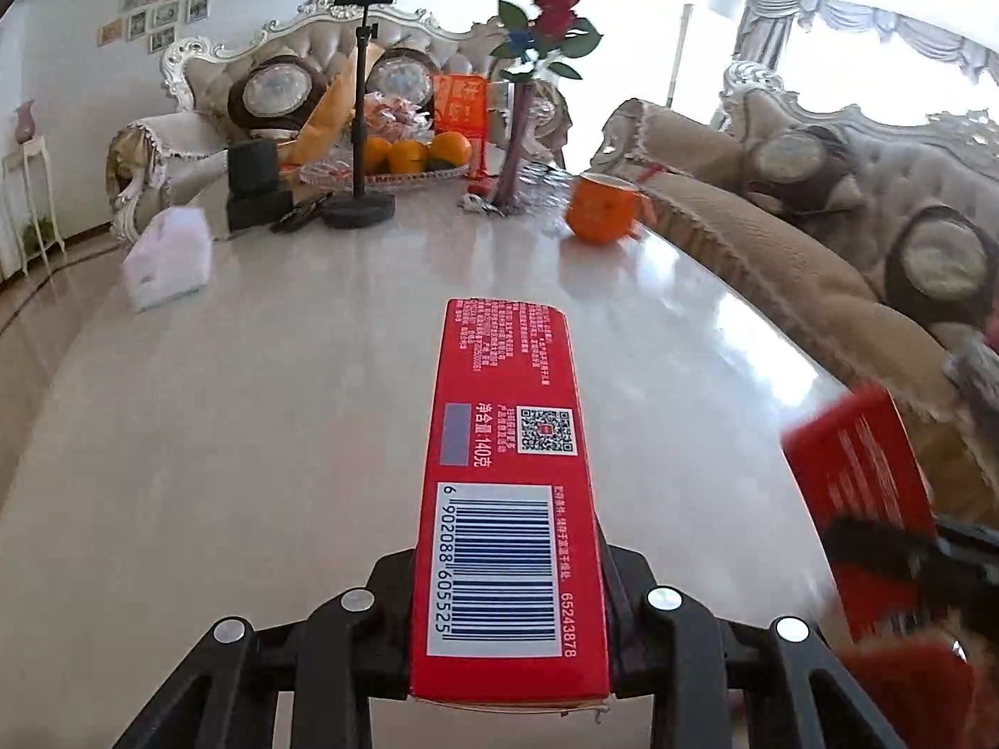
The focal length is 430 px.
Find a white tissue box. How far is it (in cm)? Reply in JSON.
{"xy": [169, 259], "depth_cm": 31.3}
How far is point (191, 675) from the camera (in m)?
0.051
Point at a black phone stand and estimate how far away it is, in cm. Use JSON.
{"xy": [359, 122], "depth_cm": 45.1}
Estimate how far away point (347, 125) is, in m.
0.678
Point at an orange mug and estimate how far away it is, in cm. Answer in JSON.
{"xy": [602, 206], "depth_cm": 47.8}
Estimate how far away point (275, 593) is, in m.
0.160
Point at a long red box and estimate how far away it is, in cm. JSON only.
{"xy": [511, 495], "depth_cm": 8.2}
